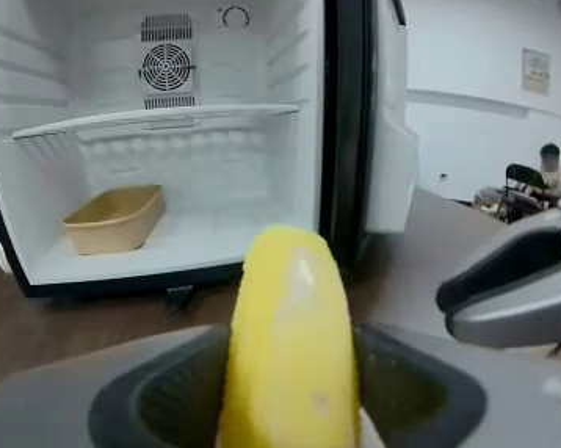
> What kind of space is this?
It is an indoor room with white walls.
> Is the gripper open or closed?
Closed around a yellow object
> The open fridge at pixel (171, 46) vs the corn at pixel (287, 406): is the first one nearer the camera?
no
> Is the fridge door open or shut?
The fridge door is open.
